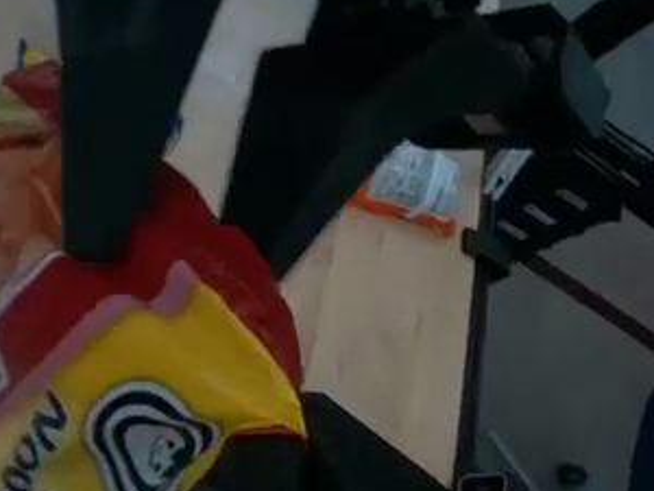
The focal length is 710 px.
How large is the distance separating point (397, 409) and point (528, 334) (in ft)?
5.461

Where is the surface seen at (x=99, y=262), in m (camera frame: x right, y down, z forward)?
(-0.036, 0.003, 0.108)

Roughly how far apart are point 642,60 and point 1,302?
11.509ft

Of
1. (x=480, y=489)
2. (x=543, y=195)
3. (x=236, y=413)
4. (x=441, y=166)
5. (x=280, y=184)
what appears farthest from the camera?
(x=543, y=195)

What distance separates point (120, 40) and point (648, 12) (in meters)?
0.664

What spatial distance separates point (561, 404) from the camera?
209.4 centimetres

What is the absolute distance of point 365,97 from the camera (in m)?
0.140

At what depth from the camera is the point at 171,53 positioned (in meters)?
0.107

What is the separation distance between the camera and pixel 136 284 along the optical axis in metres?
0.104

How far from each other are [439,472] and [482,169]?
0.327 metres

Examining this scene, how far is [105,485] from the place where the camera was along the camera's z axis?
10.0 cm

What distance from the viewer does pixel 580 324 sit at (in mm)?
2310

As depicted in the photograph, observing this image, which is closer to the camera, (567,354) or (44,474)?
(44,474)

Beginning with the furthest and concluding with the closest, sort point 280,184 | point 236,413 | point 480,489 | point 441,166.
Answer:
point 441,166 > point 480,489 > point 280,184 > point 236,413

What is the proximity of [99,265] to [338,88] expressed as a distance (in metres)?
0.065

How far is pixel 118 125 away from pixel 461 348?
0.550 meters

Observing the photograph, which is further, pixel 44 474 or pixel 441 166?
pixel 441 166

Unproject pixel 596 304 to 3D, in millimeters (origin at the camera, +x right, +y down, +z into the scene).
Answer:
(867, 199, 2412)

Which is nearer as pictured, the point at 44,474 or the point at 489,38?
the point at 44,474

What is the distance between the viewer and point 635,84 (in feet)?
10.274

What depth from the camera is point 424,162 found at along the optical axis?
617 millimetres

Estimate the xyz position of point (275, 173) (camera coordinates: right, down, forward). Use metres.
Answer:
(-0.011, -0.014, 0.145)

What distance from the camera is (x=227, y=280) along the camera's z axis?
0.106m
